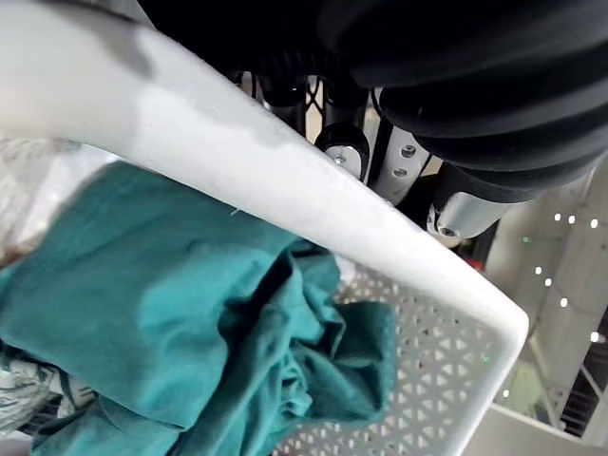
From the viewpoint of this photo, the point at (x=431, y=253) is 4 inches away.
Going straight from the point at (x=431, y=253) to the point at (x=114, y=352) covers 4 inches.
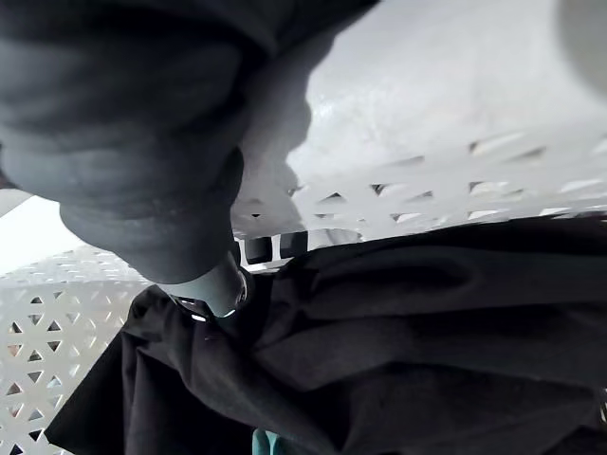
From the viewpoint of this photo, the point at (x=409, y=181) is 3 inches away.
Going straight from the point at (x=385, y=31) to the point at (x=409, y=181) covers 2 inches.
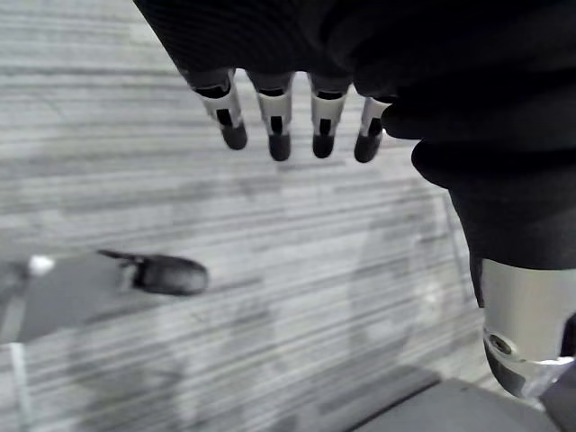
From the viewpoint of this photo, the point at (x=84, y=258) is 9 inches away.
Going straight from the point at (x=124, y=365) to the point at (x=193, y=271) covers 7 inches.
